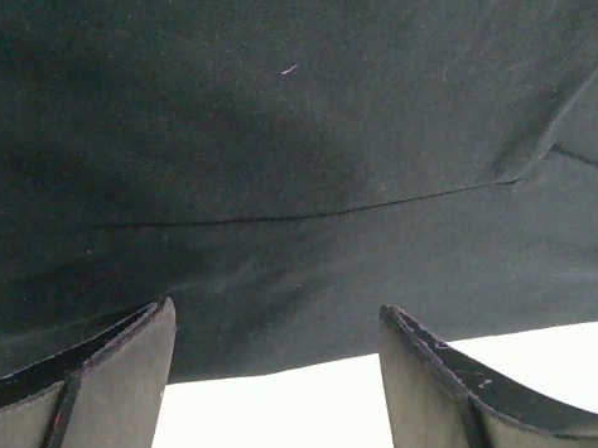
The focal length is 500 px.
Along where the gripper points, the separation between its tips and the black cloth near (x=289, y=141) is 5 centimetres.
